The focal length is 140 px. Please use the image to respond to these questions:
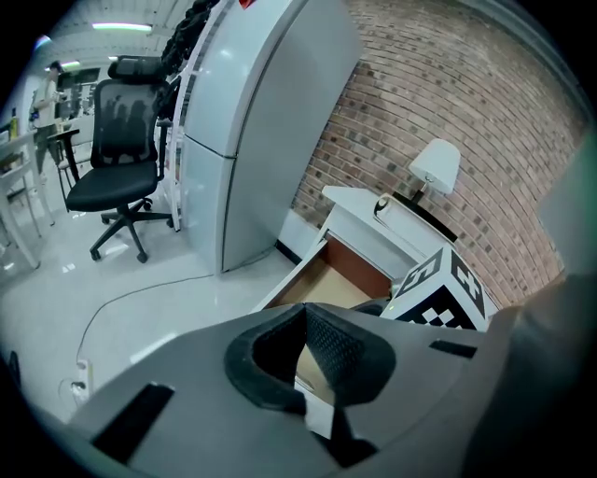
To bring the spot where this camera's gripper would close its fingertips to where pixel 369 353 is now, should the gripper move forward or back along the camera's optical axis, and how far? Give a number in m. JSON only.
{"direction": "back", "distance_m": 0.065}

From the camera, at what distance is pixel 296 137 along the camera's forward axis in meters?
0.577

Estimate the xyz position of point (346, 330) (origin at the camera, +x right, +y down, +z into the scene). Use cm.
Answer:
(2.4, 4.8, 6.4)

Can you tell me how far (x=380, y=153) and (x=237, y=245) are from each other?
0.927 m

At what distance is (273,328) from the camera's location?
68mm

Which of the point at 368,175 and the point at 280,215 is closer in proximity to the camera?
the point at 368,175

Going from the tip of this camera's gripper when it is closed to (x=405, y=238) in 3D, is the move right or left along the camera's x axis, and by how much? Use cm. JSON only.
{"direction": "right", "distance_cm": 16.7}

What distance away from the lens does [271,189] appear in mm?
699

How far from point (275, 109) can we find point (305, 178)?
537mm

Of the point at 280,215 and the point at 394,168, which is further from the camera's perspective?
the point at 280,215

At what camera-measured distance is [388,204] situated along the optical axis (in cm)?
20.8

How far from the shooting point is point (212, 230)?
0.565m

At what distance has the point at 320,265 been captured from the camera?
436 millimetres

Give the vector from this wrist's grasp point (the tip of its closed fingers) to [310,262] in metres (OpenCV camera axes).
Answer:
(0.016, 0.013, 0.254)

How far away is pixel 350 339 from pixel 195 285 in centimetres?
89.5

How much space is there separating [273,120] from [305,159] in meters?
0.349

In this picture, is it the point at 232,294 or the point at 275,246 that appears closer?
the point at 232,294

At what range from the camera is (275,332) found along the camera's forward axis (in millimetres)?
67

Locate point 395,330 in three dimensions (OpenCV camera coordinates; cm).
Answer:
(4.9, 4.8, 5.7)

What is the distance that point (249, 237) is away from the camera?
80.0cm

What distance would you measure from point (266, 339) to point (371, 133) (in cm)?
92.2

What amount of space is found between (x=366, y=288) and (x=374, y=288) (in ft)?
0.089

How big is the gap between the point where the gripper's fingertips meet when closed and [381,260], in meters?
0.246

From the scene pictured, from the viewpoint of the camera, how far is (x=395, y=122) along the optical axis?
530 millimetres

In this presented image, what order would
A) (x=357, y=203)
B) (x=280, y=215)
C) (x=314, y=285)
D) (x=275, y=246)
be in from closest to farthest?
(x=357, y=203), (x=314, y=285), (x=280, y=215), (x=275, y=246)

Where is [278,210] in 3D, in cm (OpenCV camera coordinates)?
(-14.4, -17.3, 88.2)

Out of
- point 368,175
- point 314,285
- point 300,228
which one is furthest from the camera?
point 300,228
